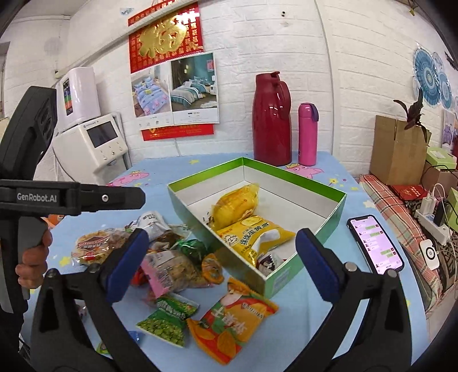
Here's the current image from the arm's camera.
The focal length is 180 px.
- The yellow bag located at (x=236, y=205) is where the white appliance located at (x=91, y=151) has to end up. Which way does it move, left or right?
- right
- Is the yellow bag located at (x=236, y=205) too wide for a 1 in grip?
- yep
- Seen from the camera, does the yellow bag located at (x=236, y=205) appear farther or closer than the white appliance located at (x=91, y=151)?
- closer
